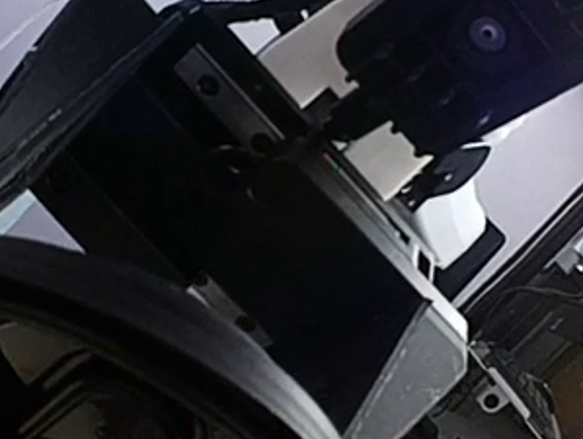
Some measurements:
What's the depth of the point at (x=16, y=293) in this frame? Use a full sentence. The camera is separated from the point at (x=16, y=293) by 79mm.
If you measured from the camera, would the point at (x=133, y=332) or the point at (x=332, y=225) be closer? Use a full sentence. From the camera's viewpoint, the closer of the point at (x=133, y=332) and the point at (x=332, y=225) is the point at (x=133, y=332).
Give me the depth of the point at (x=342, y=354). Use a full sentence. The estimated depth of the point at (x=342, y=354) from the camera is 167mm.
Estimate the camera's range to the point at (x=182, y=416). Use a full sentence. The distance from the camera to the point at (x=182, y=416) is 102mm.
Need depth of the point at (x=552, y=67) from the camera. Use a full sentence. Seen from the camera, the point at (x=552, y=67) lies at a depth of 118mm.
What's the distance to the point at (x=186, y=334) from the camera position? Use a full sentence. The distance from the camera to the point at (x=186, y=334) comes out to 76mm.
